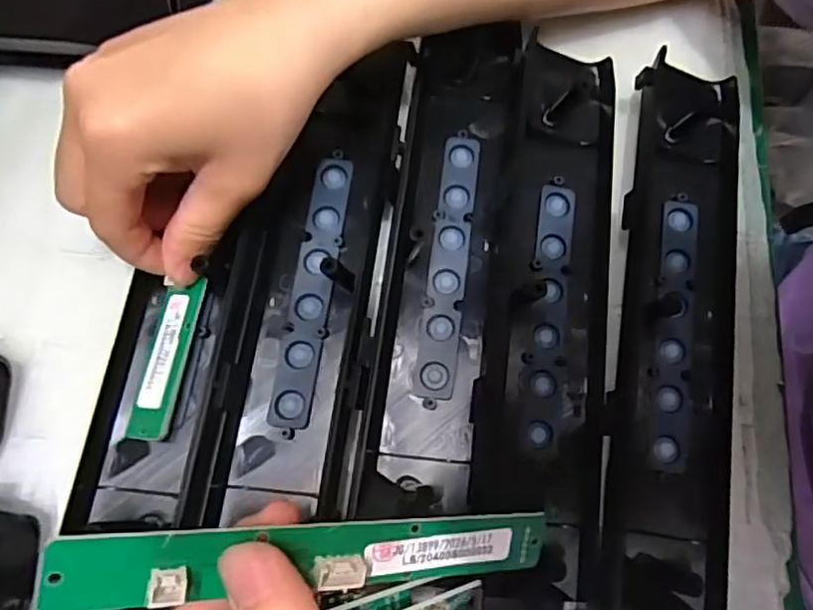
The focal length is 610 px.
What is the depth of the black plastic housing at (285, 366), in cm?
27.6
